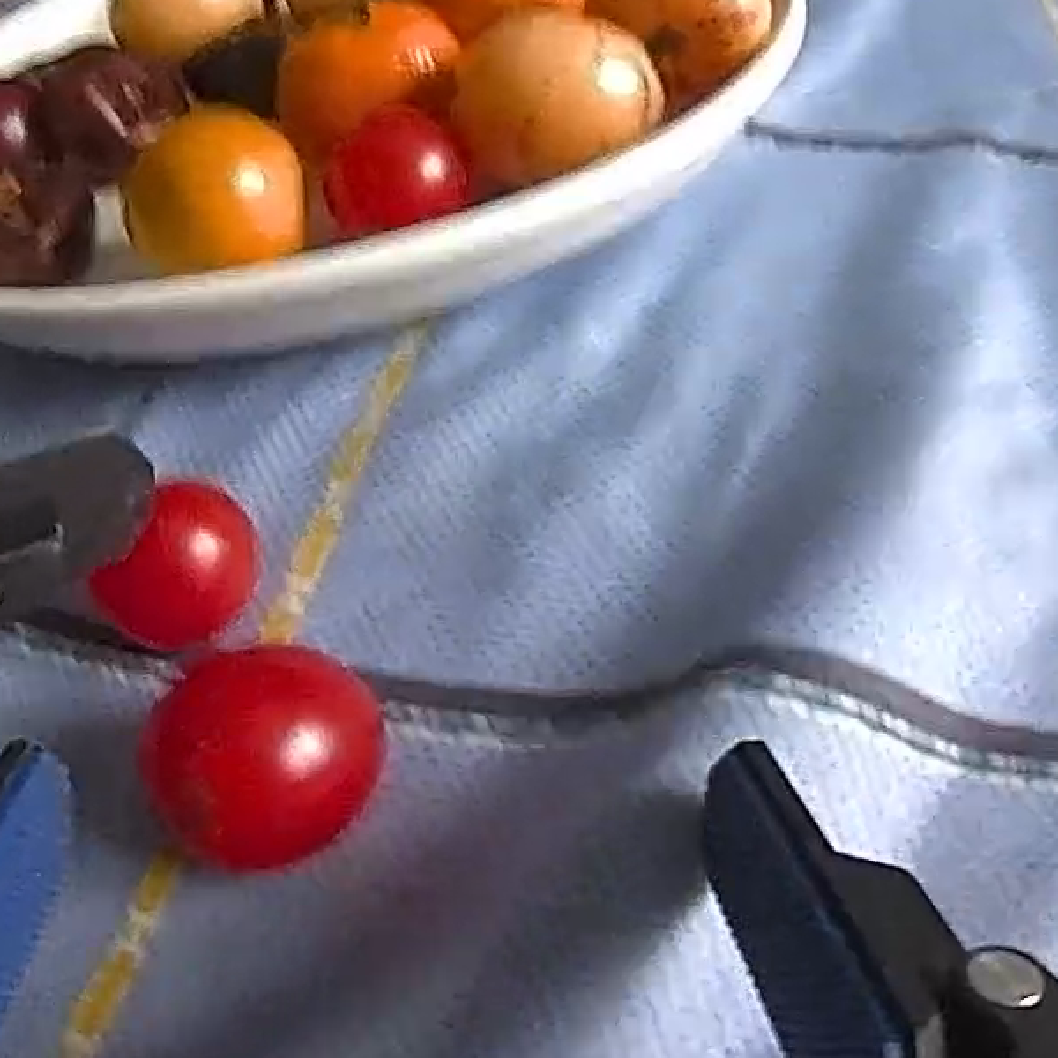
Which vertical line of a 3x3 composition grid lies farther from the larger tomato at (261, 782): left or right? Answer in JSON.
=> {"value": "right"}
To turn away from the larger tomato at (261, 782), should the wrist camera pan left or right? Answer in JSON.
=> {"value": "right"}
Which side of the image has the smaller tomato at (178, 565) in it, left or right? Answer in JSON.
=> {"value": "left"}
